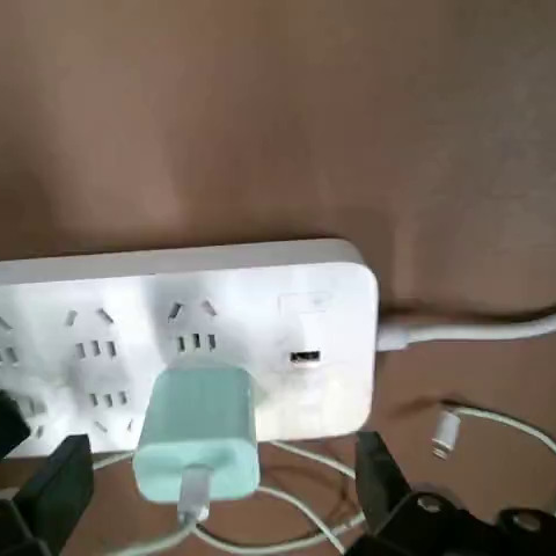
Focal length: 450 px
(1) Depth of the phone charger from the viewer in metres?
Solution: 0.154 meters
(2) Before grasping the phone charger, what lateral and vertical alignment move is needed in metres?
Solution: left: 0.011 meters; up: 0.003 meters
